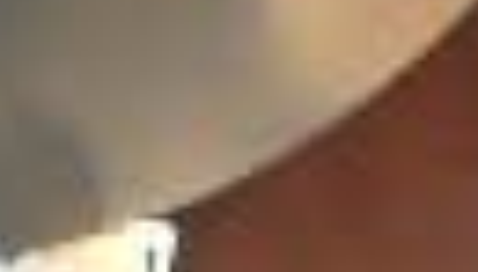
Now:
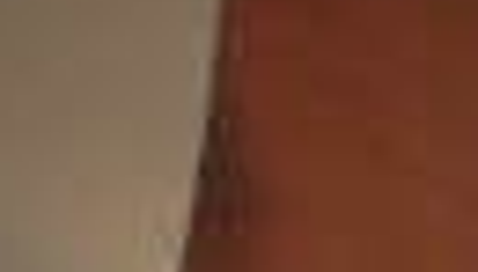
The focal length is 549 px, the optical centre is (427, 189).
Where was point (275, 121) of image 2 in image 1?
out of view
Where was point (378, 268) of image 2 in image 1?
[439, 156]
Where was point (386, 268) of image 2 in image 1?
[444, 159]
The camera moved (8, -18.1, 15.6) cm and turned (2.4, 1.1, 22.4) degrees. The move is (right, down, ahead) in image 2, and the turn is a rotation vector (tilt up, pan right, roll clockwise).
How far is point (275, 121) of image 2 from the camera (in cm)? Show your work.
Match in image 1: out of view, so can't triangulate
Estimated depth ≈ 95.4 cm
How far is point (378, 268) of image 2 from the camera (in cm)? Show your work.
Match in image 1: (439, 156)
Lens distortion: small
Without the rotation = (439, 156) rotated by (-2.4, -1.1, -22.4) degrees = (420, 178)
Disparity in y = 178 − 268 = -90 px
Pixels from centre = 178 − 189 = -11 px
Depth = (focal length × move down − pixels from centre × move ahead) / disparity = (549 × (-18.1) − (-11) × 15.6) / (-90) = (-9936.9 − (-171.6)) / (-90) = -9765.3 / (-90) = 108.5 cm
